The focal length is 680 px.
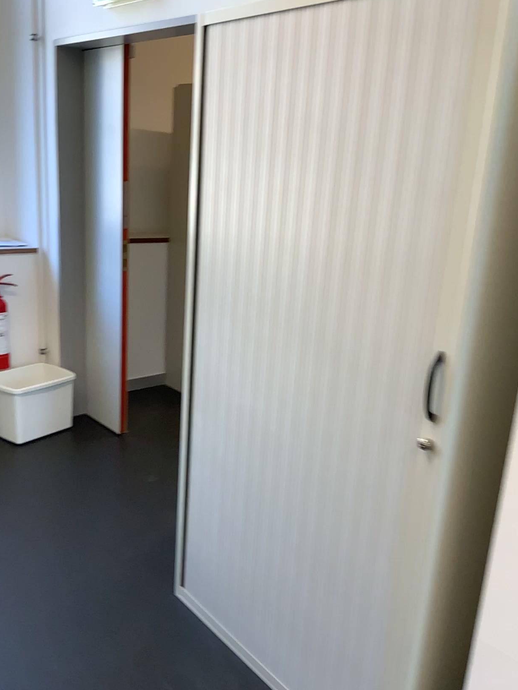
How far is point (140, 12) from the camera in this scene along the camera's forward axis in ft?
9.29

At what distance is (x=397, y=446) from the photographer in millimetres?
1520

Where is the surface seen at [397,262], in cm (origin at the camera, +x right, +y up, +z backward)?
(30, 18, -146)

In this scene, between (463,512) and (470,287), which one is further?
(463,512)

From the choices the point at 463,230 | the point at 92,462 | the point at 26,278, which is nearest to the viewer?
the point at 463,230

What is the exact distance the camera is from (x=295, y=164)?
5.47ft

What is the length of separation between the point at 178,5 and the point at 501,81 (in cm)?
174

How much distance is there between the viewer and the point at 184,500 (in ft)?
7.52

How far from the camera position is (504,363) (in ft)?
4.75

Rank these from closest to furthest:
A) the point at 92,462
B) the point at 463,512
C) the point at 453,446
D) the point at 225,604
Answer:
the point at 453,446 → the point at 463,512 → the point at 225,604 → the point at 92,462

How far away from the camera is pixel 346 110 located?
59.7 inches

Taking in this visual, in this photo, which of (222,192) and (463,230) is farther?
(222,192)

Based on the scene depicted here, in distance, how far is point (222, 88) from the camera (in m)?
1.87

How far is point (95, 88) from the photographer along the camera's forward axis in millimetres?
3423

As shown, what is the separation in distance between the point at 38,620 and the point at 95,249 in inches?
78.8

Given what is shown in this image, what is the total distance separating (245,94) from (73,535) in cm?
184

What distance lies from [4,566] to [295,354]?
1.50m

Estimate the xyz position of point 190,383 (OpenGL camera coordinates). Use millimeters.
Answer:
(-220, -123, -2184)

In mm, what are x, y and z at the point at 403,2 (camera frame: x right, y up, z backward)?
(288, 684, -1373)

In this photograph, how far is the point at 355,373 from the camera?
159cm

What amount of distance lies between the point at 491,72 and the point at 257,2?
0.74 metres

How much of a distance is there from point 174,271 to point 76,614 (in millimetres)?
2599

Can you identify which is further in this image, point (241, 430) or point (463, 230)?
point (241, 430)
